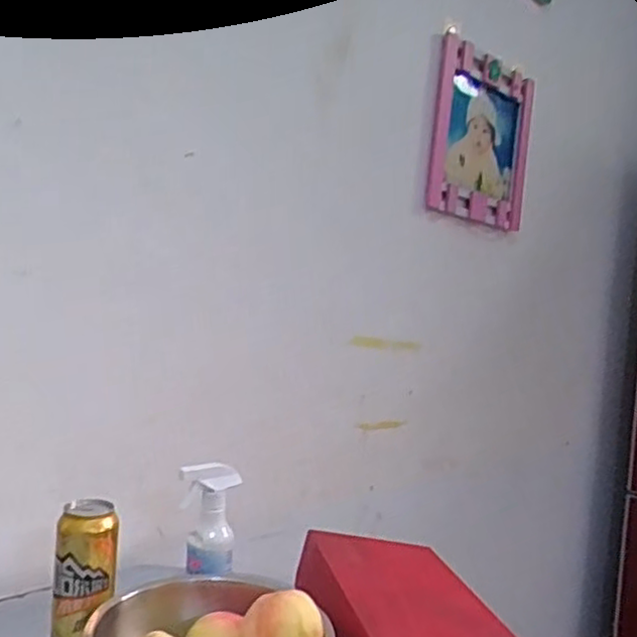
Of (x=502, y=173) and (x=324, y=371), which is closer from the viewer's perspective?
(x=324, y=371)

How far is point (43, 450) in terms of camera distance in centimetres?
94.1

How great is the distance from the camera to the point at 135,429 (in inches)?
41.24

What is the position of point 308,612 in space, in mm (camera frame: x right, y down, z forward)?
(-9, 288, 665)

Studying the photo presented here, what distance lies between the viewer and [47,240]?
915 millimetres

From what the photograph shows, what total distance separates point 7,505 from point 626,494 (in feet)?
5.838

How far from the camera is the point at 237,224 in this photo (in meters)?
1.131

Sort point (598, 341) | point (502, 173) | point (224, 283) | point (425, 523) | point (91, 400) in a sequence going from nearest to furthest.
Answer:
point (91, 400)
point (224, 283)
point (502, 173)
point (425, 523)
point (598, 341)

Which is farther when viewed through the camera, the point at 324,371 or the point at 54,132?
the point at 324,371

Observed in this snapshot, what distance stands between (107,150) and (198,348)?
34.5cm

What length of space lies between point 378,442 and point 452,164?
1.962ft

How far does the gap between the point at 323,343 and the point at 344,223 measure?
0.231 metres

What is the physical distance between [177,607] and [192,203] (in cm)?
60.6

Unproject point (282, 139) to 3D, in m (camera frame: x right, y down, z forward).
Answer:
(-0.062, -0.308, 1.170)

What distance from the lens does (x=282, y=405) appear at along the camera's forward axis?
48.77 inches

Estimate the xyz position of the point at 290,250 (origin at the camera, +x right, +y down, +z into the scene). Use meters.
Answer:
(-0.050, -0.122, 1.217)

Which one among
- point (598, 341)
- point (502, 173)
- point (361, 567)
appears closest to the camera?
point (361, 567)

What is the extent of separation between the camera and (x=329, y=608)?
0.749 metres

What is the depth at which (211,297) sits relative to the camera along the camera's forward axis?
3.691 feet

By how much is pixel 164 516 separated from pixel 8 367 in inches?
13.50

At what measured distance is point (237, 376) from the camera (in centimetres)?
117.6

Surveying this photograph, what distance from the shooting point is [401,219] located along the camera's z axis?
1.379m

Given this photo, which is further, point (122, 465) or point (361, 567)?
point (122, 465)
